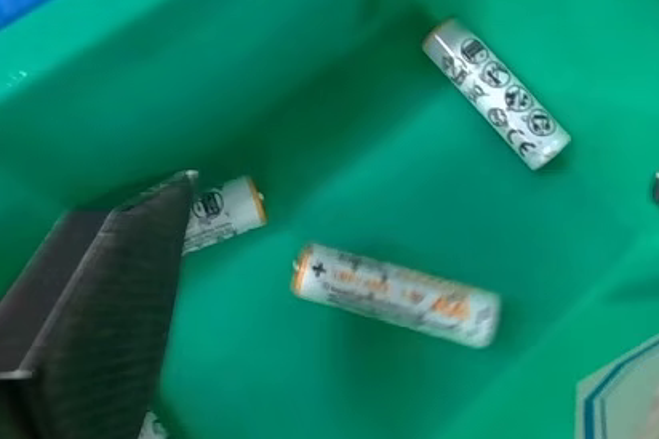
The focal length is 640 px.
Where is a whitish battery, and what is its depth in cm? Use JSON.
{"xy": [227, 212], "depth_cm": 18.0}
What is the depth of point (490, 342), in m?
0.18
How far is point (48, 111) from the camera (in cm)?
11.4
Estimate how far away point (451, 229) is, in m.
0.19
